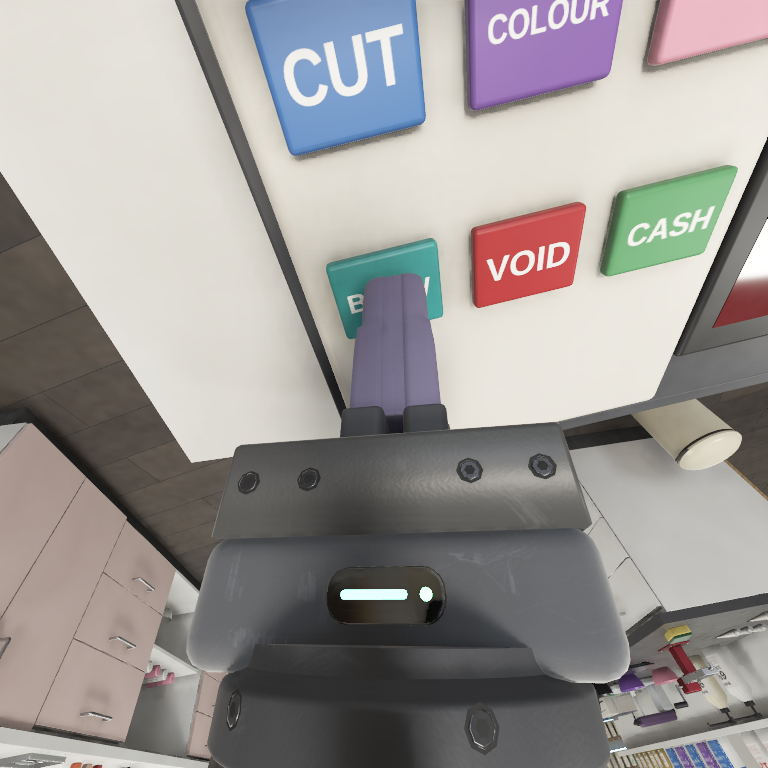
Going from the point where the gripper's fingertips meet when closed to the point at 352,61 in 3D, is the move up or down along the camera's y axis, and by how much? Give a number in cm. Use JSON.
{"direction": "up", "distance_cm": 5.7}

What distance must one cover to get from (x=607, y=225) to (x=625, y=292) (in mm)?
39

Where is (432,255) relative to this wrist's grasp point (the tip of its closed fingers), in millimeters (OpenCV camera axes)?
(14, -17, 9)

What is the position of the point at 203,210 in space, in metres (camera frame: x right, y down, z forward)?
(-0.118, -0.114, 0.230)

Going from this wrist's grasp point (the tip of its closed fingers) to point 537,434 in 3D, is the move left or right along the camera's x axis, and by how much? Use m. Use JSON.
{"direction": "right", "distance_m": 0.025}

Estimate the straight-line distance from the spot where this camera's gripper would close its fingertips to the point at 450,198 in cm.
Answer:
4.1

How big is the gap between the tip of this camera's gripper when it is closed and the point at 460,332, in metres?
0.054

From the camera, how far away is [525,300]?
0.162 m

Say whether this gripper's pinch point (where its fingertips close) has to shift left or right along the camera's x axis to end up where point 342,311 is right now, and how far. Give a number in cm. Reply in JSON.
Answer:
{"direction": "left", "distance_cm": 2.1}

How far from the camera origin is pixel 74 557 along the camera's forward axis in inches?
52.76

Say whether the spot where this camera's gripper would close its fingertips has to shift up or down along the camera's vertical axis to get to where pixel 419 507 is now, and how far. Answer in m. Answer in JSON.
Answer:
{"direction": "down", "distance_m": 0.055}

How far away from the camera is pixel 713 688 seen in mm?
1711

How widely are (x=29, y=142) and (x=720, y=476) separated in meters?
2.390

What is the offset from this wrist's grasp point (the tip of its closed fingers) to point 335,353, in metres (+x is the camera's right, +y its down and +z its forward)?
(-0.027, 0.018, 0.040)

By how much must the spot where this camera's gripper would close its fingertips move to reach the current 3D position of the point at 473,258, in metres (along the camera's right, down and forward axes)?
(0.031, -0.018, 0.014)

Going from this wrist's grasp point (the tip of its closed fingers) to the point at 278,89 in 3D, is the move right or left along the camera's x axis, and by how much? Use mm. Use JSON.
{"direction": "left", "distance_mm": 34}

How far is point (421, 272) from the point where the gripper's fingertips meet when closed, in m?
0.020

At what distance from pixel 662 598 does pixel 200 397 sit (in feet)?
5.661

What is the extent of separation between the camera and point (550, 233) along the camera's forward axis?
0.136 m

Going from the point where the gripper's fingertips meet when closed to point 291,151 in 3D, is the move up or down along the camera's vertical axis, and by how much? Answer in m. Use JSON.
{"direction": "up", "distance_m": 0.039}
